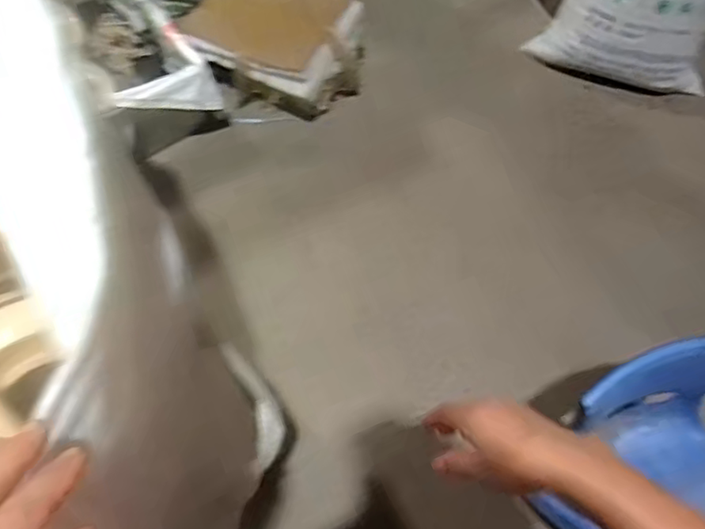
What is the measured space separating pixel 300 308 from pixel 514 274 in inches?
21.19

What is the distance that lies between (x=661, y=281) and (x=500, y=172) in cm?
47.0

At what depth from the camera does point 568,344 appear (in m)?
1.422

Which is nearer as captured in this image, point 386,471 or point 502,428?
point 502,428

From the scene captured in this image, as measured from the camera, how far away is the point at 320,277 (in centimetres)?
161.4

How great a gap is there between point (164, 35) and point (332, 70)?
426mm

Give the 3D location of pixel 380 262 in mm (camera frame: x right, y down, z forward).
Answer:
(74, -11, 1659)

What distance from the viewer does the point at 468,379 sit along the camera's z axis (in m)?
1.431

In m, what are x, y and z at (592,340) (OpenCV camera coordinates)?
(0.536, 0.165, 1.412)

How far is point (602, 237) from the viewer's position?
149.8cm

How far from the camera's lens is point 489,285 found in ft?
5.063

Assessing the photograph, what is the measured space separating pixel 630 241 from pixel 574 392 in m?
0.372

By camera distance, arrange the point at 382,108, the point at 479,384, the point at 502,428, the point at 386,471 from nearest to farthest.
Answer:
the point at 502,428, the point at 386,471, the point at 479,384, the point at 382,108

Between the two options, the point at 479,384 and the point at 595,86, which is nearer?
the point at 479,384

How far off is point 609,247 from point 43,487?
1418 mm

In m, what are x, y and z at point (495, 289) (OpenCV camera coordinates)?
(0.350, 0.055, 1.528)

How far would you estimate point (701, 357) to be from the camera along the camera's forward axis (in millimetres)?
975

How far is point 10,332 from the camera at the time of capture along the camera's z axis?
582mm

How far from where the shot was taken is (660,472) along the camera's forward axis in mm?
1150

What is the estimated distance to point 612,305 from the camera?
142.2 cm

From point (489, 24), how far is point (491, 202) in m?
0.493

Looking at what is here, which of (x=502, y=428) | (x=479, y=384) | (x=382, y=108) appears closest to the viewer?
(x=502, y=428)
